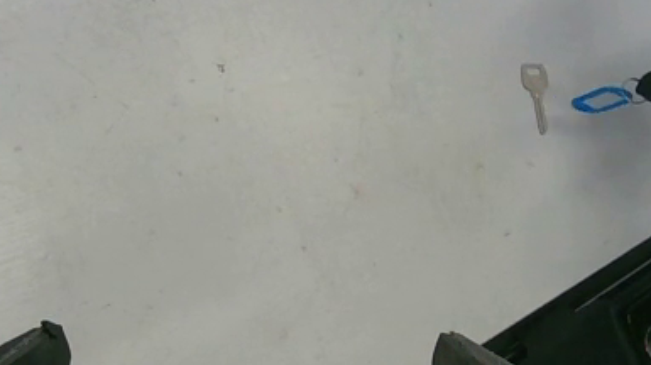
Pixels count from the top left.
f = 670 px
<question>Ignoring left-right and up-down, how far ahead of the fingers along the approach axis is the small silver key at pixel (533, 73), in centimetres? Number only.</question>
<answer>33.6</answer>
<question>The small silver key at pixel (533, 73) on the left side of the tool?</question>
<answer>no</answer>
